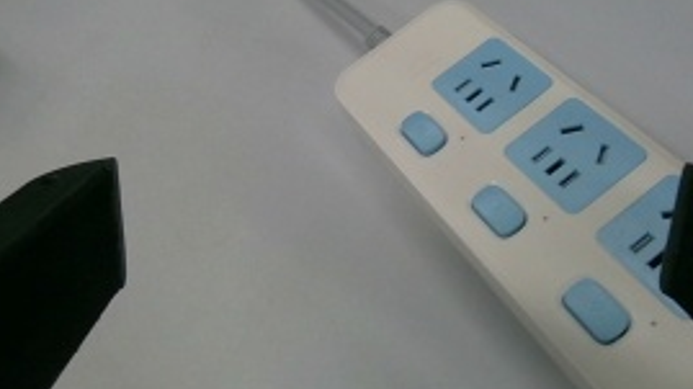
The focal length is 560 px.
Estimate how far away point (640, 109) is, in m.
0.218
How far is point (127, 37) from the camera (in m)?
0.350
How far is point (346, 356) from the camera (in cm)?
20.7
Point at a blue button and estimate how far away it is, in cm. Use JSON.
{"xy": [591, 305], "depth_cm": 16.3}
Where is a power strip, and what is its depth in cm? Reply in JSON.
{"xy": [542, 179], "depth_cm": 18.7}
